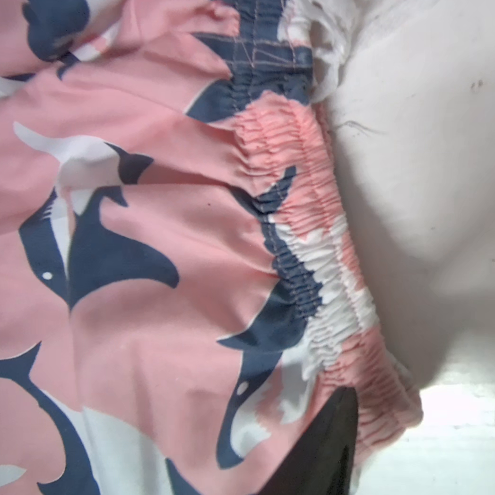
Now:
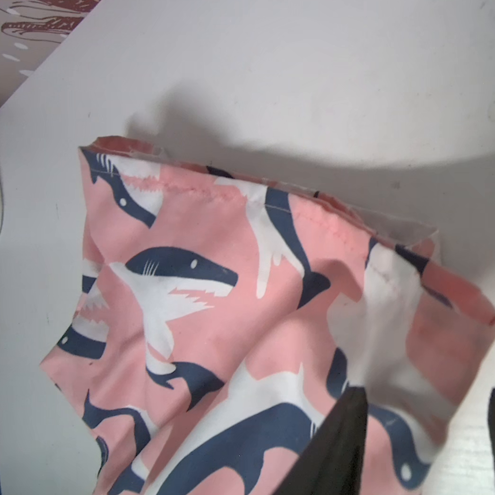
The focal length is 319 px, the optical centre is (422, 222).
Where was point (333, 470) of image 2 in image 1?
on the gripper
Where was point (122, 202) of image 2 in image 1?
out of view
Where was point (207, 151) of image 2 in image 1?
out of view
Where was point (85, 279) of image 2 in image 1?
out of view
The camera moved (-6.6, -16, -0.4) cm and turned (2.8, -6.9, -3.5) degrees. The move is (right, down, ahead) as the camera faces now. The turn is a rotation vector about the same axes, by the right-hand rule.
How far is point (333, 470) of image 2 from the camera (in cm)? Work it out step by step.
In image 1: it moves with the camera, so can't triangulate
Depth by eye ≈ 6.5 cm
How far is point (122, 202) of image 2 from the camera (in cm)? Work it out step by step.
In image 1: out of view, so can't triangulate
Depth by eye ≈ 19.1 cm
